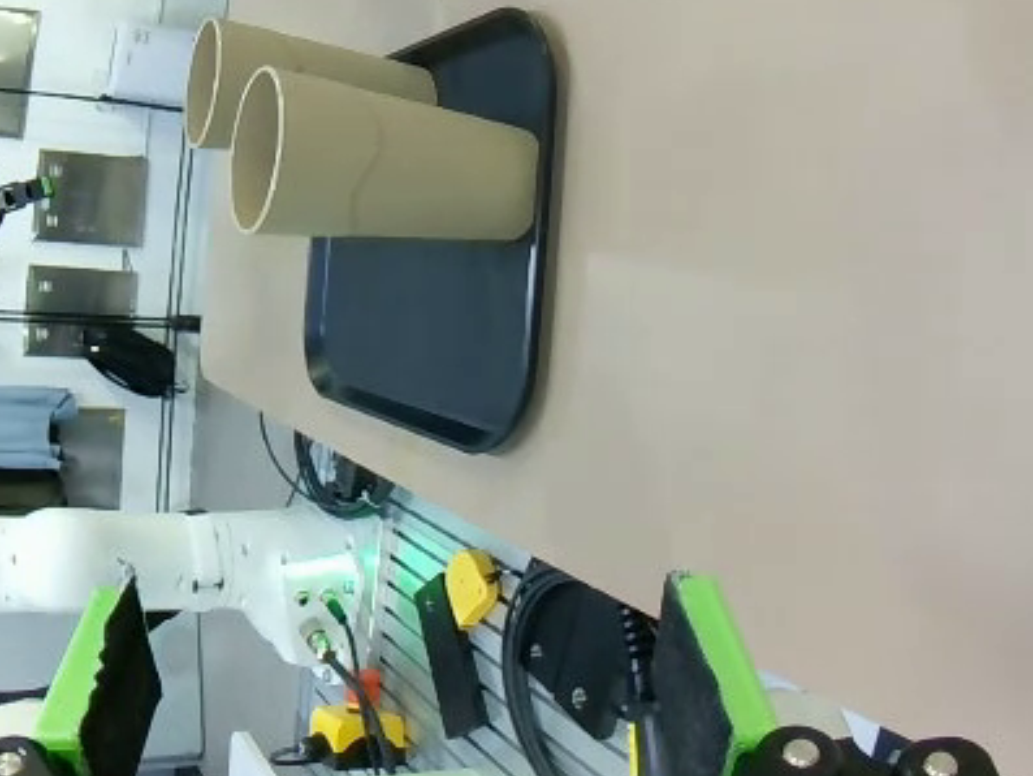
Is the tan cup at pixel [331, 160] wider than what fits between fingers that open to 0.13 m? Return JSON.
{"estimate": false}

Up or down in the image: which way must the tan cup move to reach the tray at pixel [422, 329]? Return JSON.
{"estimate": "down"}

